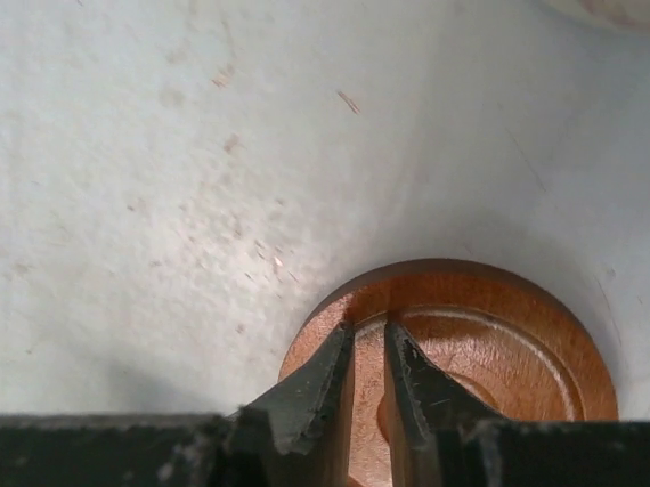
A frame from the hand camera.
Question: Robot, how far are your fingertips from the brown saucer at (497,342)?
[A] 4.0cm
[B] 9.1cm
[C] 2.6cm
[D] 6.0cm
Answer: [A]

